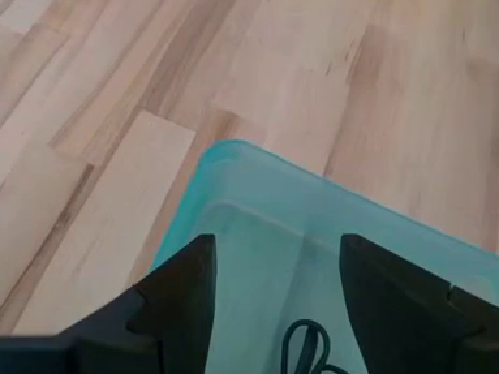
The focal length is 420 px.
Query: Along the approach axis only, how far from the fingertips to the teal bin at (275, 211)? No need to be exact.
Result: ~16 cm
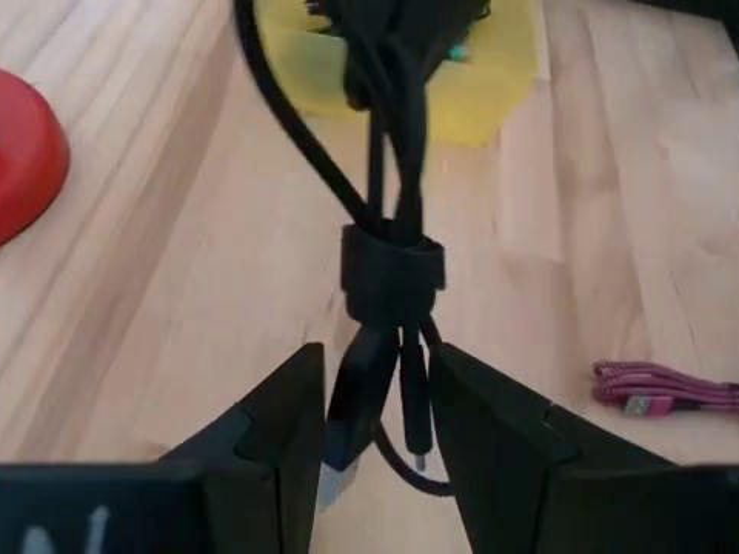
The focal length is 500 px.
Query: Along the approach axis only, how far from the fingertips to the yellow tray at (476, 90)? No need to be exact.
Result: ~25 cm
